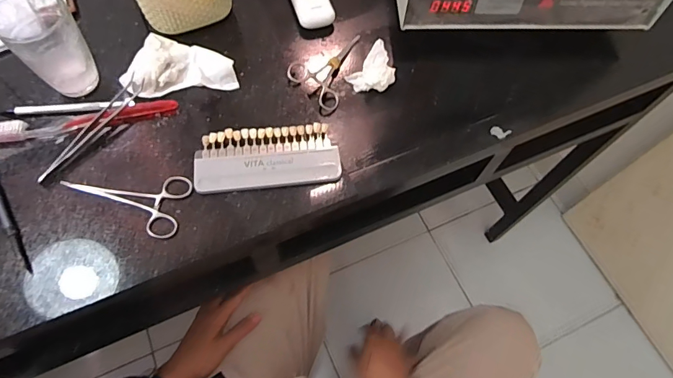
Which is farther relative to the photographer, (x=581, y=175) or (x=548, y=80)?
(x=581, y=175)

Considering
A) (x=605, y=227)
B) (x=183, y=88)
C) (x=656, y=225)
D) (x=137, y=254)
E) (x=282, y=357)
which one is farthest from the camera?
(x=605, y=227)

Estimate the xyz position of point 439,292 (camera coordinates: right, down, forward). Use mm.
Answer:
(291, 291, 1188)

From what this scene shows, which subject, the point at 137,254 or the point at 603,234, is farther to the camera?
the point at 603,234

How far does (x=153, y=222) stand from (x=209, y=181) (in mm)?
64

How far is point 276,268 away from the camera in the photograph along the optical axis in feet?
1.739

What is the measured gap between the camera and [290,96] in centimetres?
47.8

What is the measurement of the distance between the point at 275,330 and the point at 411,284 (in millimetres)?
695

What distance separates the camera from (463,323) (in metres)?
0.638

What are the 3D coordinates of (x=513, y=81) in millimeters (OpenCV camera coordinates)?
(257, -156, 612)

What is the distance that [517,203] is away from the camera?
1033 mm

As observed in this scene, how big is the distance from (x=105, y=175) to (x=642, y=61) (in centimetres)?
71.2

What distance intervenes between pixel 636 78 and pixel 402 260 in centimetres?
73.0

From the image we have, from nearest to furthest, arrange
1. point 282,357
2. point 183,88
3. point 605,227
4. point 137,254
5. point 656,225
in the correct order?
point 137,254, point 183,88, point 282,357, point 656,225, point 605,227

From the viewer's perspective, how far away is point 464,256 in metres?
1.406

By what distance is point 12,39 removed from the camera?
40.1 centimetres

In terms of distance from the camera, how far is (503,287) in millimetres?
1341

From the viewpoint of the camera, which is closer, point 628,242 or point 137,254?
point 137,254

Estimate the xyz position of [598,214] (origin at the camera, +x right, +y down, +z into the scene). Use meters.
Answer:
(0.693, 0.068, 1.114)

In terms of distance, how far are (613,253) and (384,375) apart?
2.828ft

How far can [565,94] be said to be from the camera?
0.627 metres

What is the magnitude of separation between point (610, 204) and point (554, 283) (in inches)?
11.85

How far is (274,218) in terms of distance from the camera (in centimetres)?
41.5
